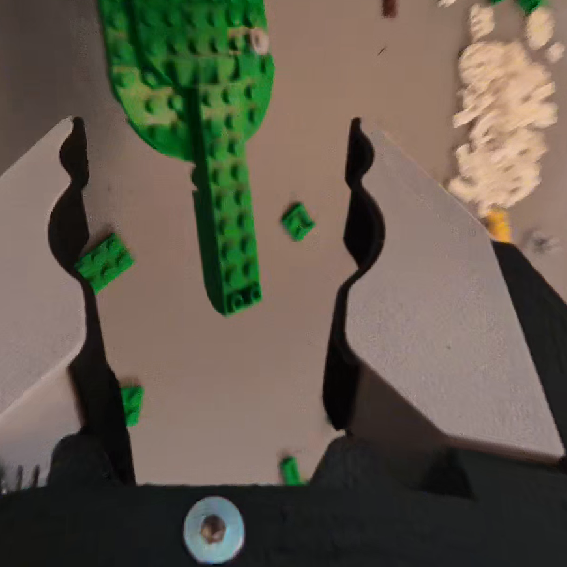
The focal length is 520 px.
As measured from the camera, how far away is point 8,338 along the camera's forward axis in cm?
7.3

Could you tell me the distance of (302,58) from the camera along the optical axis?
25.8 centimetres

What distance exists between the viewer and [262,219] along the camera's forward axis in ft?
0.875

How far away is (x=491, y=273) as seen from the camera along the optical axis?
9.0cm

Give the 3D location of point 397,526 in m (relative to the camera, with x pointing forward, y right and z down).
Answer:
(0.058, 0.010, 0.022)

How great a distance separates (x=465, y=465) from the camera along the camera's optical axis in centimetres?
6.8

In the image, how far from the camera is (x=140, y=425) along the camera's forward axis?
0.821ft

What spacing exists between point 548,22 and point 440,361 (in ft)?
1.345

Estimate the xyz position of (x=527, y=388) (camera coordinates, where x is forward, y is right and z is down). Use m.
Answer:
(0.076, 0.030, 0.012)

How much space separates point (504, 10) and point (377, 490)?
0.392m

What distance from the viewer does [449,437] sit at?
0.070m

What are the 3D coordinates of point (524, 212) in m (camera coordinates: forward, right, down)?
(0.419, 0.179, -0.060)

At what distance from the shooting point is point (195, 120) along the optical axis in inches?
5.78

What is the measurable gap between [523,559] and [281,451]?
261mm

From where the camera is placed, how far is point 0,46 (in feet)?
0.558
